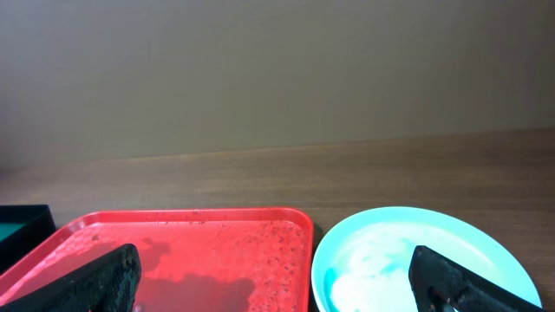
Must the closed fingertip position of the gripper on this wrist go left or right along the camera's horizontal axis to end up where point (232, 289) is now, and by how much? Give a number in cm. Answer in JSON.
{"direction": "left", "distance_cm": 4.6}

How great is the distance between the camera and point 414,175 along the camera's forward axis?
45.6 cm

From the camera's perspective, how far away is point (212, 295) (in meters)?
0.302

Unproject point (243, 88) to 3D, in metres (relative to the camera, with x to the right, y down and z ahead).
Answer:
(-0.068, -0.141, 0.600)

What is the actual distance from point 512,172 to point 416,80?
22.1 centimetres

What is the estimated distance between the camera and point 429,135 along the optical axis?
57.5 centimetres

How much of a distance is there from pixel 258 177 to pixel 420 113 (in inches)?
13.58

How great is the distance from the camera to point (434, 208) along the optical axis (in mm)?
376

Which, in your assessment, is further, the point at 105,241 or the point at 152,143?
the point at 152,143

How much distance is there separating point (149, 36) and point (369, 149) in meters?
0.511

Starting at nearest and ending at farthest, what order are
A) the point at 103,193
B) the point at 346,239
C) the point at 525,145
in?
the point at 346,239 → the point at 525,145 → the point at 103,193

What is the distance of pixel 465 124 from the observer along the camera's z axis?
55.3 centimetres

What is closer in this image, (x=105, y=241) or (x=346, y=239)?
(x=346, y=239)

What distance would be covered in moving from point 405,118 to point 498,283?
37.3 cm

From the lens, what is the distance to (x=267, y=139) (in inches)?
25.38

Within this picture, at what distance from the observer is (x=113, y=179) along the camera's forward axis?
24.89 inches

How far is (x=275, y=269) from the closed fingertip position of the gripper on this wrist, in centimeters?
24.7

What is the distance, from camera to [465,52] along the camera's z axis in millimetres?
498

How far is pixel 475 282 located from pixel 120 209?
1.809 ft

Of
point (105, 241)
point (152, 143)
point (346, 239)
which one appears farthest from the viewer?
point (152, 143)

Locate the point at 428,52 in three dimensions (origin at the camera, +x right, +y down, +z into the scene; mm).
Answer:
(280, -187, 508)

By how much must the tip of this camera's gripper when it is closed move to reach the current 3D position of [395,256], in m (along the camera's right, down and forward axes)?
(0.130, 0.074, 0.207)

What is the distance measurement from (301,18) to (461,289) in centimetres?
53.3

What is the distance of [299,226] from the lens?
381 mm

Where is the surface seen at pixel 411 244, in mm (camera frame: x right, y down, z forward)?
(152, 100, 311)

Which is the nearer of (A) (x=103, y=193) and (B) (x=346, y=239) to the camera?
(B) (x=346, y=239)

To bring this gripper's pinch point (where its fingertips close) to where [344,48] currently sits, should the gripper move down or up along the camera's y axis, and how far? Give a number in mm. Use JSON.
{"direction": "up", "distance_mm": 236}
